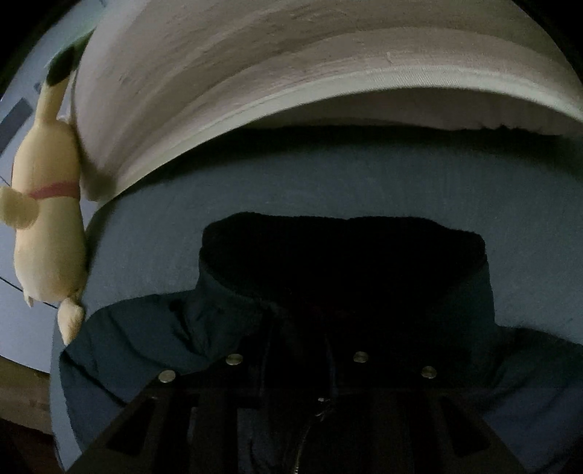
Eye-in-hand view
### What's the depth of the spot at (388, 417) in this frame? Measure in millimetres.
56 millimetres

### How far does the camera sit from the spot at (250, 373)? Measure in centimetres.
8.2 centimetres

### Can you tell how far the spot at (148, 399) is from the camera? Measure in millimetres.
57 millimetres

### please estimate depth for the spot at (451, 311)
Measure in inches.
4.6 inches

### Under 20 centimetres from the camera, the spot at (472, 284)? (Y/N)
Y

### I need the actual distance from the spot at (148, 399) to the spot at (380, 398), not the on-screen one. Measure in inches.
3.3 inches

